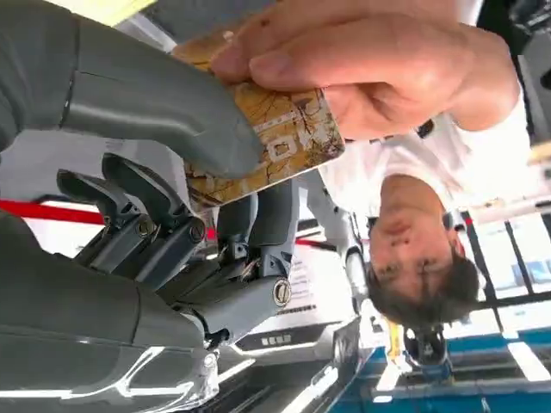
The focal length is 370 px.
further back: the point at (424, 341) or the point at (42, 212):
the point at (424, 341)
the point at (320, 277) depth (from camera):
19.2 feet
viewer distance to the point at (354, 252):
5.7 feet
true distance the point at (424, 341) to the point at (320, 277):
13.6 feet
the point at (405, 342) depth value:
5.7 feet
